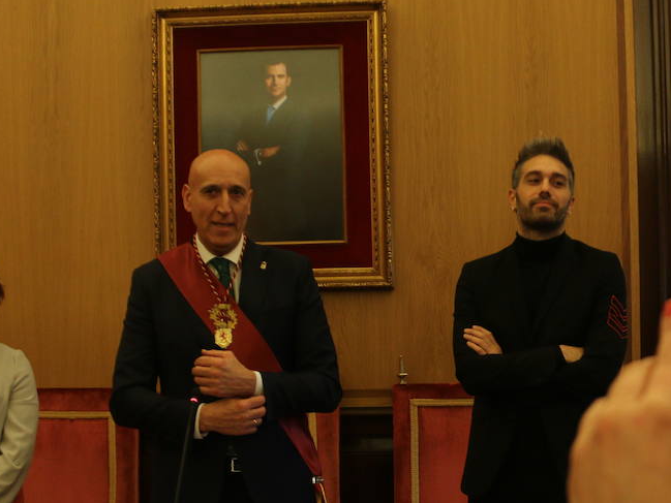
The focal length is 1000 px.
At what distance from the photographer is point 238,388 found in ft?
8.58

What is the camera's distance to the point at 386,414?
388cm

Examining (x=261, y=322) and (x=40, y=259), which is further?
(x=40, y=259)

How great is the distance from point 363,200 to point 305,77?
537 mm

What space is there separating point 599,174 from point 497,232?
462 mm

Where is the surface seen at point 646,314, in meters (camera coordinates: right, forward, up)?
(1.22, 3.87, -0.25)

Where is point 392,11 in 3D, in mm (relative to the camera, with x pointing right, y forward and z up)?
(229, 4042, 943)

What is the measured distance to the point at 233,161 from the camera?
2.94 metres

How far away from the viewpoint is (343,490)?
3.86 metres

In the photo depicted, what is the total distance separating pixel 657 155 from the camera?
391 cm

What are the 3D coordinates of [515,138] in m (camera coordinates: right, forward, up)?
(0.71, 3.98, 0.44)

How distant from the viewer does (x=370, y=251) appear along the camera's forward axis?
394 cm

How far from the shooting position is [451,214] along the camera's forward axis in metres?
3.96

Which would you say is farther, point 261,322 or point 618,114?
point 618,114

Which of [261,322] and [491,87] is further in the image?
[491,87]

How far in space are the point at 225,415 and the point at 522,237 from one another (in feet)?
3.44

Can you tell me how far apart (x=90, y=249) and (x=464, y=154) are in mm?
1551

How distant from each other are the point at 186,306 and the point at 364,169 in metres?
1.30

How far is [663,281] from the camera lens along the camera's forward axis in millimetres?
3823

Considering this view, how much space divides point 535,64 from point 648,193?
68 centimetres

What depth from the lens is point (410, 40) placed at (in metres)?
4.03
